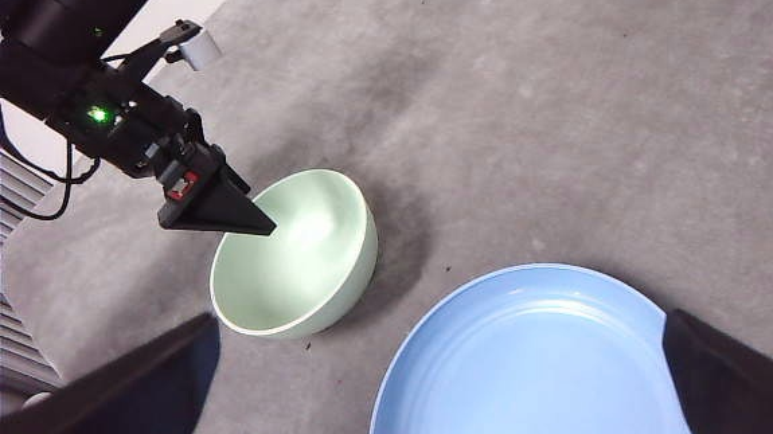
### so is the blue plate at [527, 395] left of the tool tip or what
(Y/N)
N

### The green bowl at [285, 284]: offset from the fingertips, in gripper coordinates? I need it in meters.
Move 0.125 meters to the left, 0.178 meters down and 0.321 meters forward.

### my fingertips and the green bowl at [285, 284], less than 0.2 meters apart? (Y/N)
N

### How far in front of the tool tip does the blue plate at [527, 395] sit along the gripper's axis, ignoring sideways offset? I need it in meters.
Estimated 0.189 meters.

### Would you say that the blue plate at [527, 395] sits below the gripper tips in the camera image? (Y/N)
Y.

